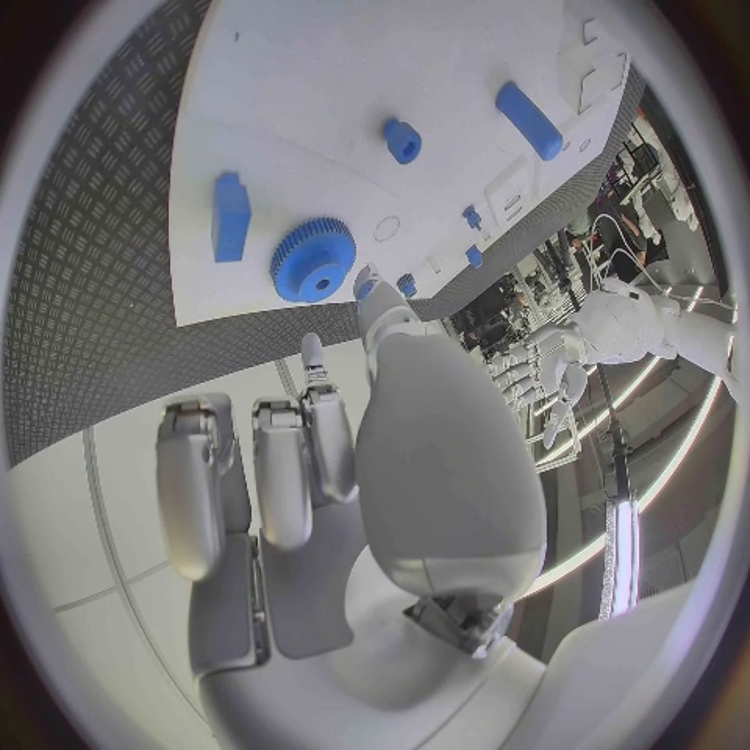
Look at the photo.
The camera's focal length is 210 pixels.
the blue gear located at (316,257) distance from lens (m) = 0.121
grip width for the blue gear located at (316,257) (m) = 0.058
